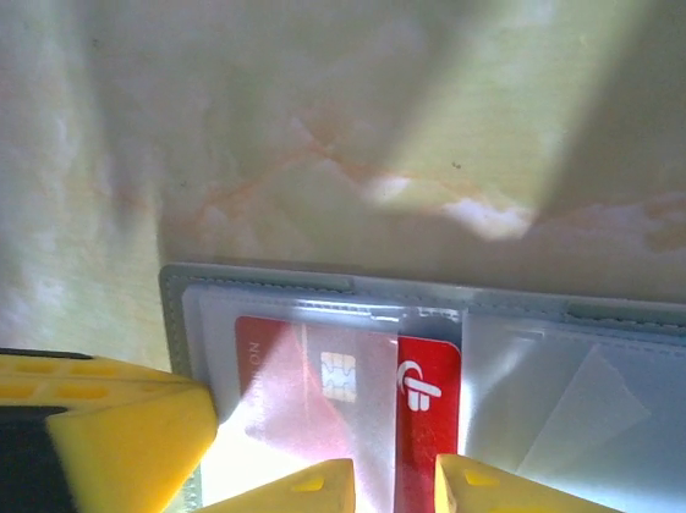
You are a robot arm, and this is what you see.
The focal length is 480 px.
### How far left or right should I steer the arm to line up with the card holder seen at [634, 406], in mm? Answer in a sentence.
The side-to-side move that centers the gripper on the card holder seen at [634, 406] is 41 mm to the right.

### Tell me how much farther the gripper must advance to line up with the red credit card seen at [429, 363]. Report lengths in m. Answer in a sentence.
The axial distance from the jaws to the red credit card seen at [429, 363] is 0.012 m.

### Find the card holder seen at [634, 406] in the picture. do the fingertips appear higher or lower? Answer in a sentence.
In the picture, the fingertips appear lower than the card holder seen at [634, 406].

